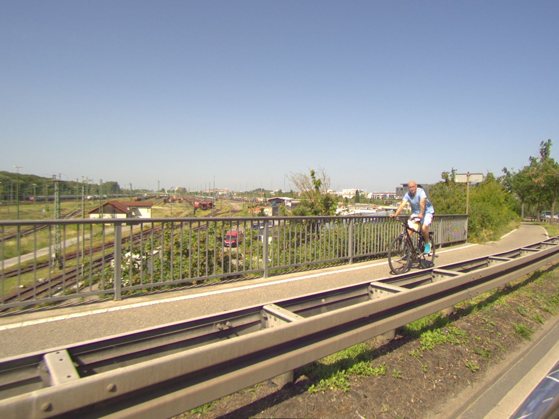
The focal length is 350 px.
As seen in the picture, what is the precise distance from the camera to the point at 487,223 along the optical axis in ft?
47.3

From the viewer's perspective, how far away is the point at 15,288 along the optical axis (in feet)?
110

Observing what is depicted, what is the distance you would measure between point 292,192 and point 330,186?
1739mm

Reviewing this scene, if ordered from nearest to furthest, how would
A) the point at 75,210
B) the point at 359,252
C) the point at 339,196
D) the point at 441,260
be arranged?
the point at 359,252
the point at 441,260
the point at 339,196
the point at 75,210

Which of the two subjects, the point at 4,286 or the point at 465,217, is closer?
the point at 465,217

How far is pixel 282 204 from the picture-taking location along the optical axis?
15559 millimetres

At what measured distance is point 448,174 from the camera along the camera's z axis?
4489 cm

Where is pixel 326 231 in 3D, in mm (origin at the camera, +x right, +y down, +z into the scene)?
(1094, 496, 8102)

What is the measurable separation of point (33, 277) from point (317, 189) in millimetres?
37265

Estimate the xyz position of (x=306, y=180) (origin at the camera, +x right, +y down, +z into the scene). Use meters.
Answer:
(1.13, -1.17, 14.54)

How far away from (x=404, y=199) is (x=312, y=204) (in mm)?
8183

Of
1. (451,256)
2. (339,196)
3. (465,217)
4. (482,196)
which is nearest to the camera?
(451,256)

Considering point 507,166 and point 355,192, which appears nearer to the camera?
point 355,192

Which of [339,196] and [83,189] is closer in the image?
[339,196]

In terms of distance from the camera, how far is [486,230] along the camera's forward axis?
46.6ft

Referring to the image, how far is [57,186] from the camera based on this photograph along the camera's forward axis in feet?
139

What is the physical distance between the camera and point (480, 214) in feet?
45.9

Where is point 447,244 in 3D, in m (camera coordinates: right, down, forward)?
(5.34, 1.07, 11.06)

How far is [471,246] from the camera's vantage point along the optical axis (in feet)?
36.9

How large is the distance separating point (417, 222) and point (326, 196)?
25.1ft

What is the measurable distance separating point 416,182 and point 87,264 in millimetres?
6530

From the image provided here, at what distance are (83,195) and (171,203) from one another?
37.5m

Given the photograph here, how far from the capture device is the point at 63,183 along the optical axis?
43.5m
